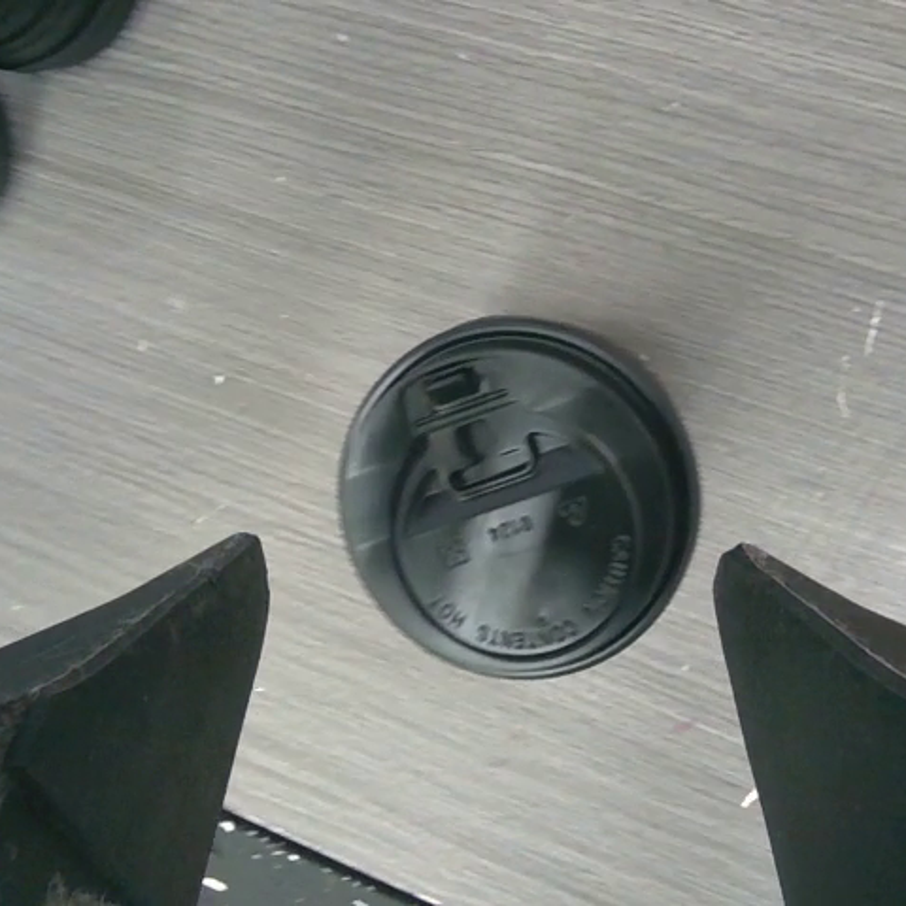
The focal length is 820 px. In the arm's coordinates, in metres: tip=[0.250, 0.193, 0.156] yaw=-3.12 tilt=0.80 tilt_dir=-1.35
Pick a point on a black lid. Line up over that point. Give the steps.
Black lid: pixel (518, 482)
Where the gripper would land: (528, 524)
Offset right in the image ≈ -0.003 m
Offset up in the image ≈ 0.010 m
Image right, in the arm's axes = (cos(yaw), sin(yaw)) = (cos(-3.12), sin(-3.12)) = (-1.000, -0.022)
Image up, in the arm's axes = (-sin(yaw), cos(yaw)) = (0.022, -1.000)
Move = offset right × image right + offset up × image up = -0.003 × (-1.000, -0.022) + 0.010 × (0.022, -1.000) = (0.003, -0.010) m
Goal = tip + move = (0.250, 0.193) + (0.003, -0.010) = (0.253, 0.183) m
Length of the move = √(0.003² + (-0.010)²) = 0.010 m
Already lined up (within 0.02 m)? 0.010 < 0.02, so yes
